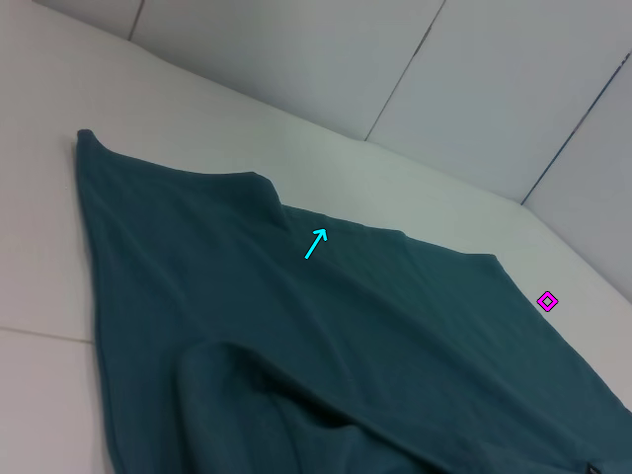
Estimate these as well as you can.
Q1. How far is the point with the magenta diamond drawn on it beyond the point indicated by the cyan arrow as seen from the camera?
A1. 184 mm

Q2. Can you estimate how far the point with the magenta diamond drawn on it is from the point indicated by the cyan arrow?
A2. 350 mm

